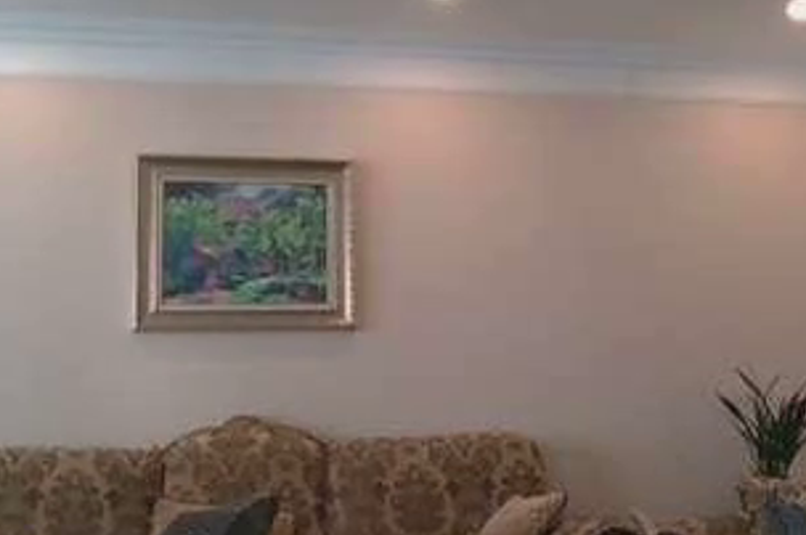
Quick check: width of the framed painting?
I'd put it at 0.78 metres.

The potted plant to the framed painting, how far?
I get 2.11 metres.

